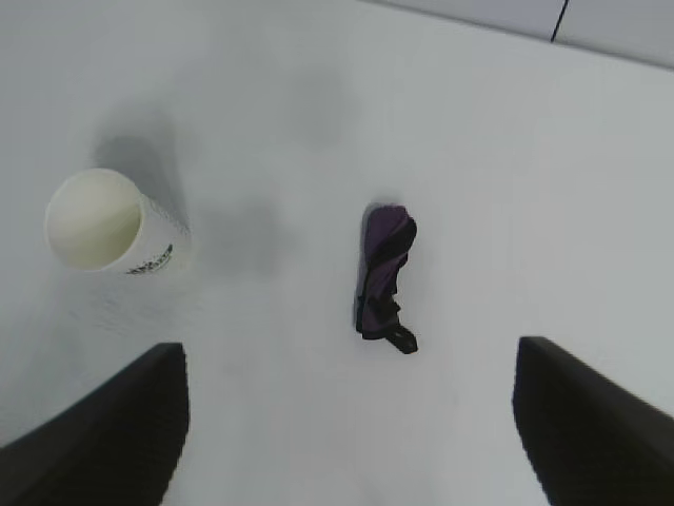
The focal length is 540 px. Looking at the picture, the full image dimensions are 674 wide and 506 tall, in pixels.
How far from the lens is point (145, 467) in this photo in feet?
0.327

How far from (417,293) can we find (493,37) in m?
0.275

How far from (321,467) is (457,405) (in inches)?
5.06

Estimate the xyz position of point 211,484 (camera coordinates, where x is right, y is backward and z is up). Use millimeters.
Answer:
(-113, -477, -214)

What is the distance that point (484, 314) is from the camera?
18.90 inches

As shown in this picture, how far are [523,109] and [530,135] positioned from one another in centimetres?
2.8

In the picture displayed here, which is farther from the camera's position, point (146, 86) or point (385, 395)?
point (146, 86)

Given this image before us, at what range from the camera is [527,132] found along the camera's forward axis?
0.520 m

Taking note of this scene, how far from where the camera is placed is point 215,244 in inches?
20.96

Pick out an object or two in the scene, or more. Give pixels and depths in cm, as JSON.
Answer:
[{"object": "rag", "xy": [381, 276], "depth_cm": 47.3}]

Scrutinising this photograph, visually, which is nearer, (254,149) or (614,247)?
(614,247)

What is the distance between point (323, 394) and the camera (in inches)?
18.99

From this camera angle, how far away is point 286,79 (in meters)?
0.571

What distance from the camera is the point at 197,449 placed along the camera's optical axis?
48.7 cm

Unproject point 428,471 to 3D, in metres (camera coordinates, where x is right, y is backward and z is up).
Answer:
(0.073, -0.455, -0.194)

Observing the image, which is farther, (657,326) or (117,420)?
(657,326)

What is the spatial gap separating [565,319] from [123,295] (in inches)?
16.23

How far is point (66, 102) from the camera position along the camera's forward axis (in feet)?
1.966
